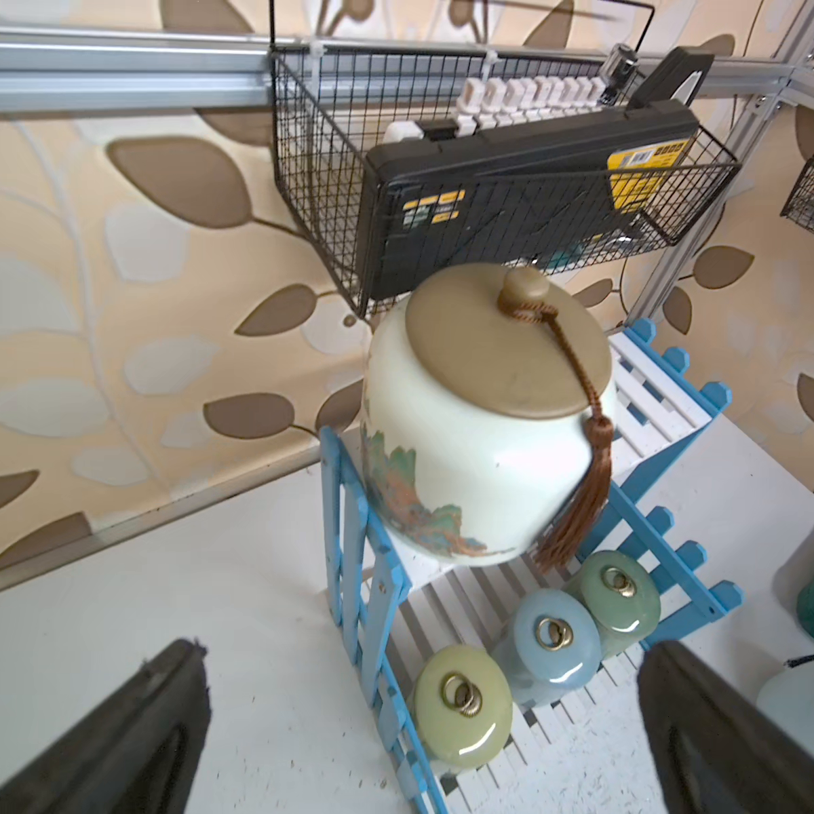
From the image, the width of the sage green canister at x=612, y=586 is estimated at 69mm.
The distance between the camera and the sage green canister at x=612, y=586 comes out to 429mm.
